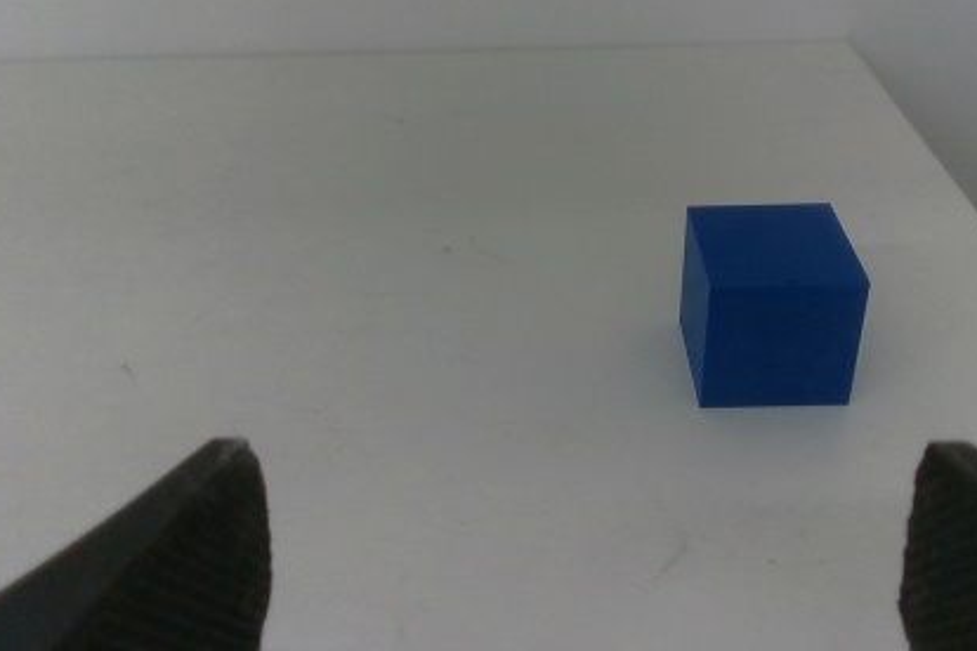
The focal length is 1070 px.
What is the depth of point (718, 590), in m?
0.300
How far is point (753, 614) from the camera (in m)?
0.293
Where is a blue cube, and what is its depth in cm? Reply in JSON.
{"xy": [775, 274], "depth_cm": 34.4}
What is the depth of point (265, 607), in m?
0.117
